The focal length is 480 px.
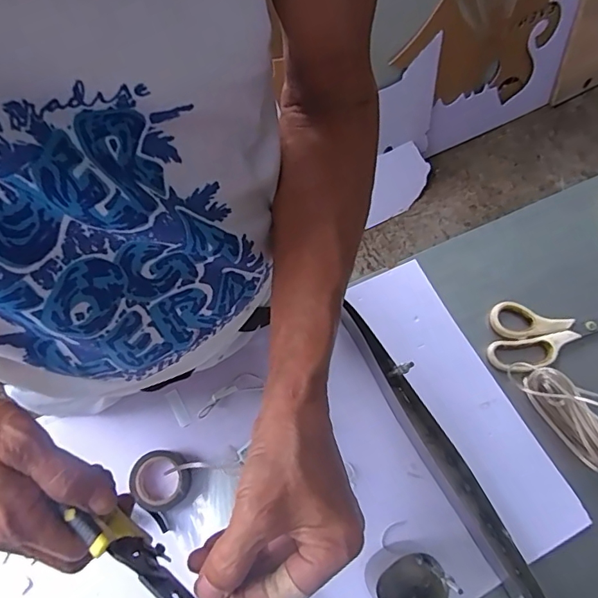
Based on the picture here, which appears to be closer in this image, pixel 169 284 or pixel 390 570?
pixel 169 284

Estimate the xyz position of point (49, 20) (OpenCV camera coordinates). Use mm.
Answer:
(-90, -100, 171)

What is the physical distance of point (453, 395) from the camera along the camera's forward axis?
20.26 inches

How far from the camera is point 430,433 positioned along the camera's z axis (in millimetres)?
486

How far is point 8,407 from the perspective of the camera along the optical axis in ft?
0.87

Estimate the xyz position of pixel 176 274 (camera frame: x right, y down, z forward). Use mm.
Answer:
(-80, -16, 308)

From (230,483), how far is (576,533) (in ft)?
1.11

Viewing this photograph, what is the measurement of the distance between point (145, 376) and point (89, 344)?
6.5 centimetres

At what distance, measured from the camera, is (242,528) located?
0.25 metres

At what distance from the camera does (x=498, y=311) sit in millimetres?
538

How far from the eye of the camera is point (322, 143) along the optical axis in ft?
1.11

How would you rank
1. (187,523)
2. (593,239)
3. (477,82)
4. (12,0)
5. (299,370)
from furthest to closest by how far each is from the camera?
1. (477,82)
2. (593,239)
3. (187,523)
4. (299,370)
5. (12,0)

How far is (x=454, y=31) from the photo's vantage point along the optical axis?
124.0cm

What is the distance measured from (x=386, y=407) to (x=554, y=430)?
0.17 metres

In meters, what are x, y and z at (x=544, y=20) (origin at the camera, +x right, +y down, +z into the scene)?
(0.688, -0.781, 1.395)

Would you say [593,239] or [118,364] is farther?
[593,239]

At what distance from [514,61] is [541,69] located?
16.7cm

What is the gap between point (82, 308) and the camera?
0.896 feet

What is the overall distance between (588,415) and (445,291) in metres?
0.18

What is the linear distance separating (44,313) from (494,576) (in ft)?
1.50

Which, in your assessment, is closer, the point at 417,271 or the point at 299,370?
the point at 299,370

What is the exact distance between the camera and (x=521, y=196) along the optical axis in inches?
59.50

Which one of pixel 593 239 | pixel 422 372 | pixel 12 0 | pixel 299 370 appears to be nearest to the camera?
pixel 12 0
